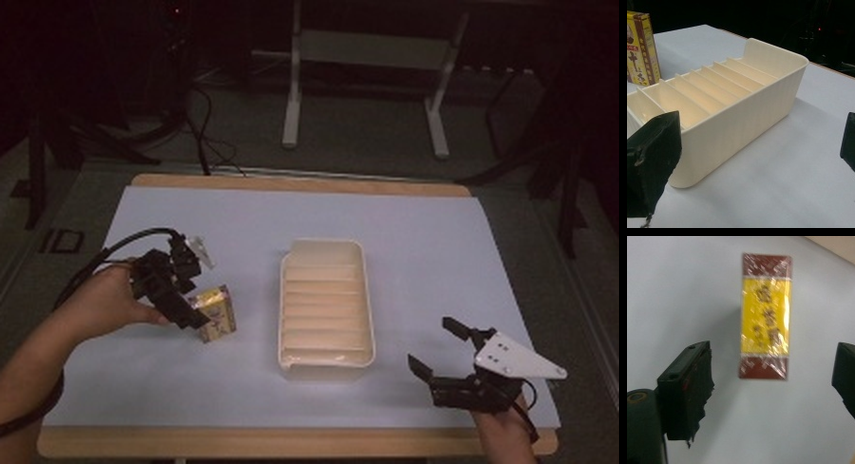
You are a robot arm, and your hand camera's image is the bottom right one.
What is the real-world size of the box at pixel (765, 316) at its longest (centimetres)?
Probably 5.8 cm.
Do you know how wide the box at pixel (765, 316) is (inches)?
Looks like 0.9 in.
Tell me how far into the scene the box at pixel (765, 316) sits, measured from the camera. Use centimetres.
Roughly 9.6 cm from the viewpoint.
